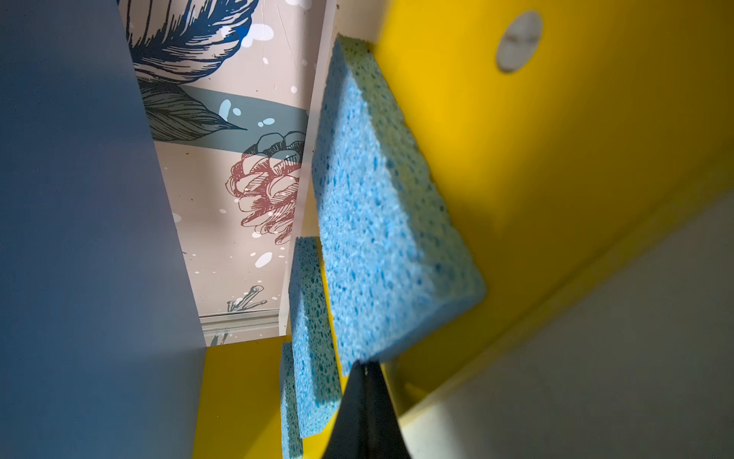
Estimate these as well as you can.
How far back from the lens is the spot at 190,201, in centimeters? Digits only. 44.3
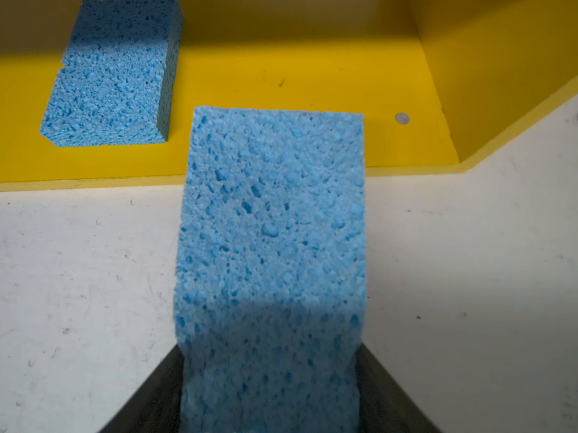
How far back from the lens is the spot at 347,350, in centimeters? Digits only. 8.6
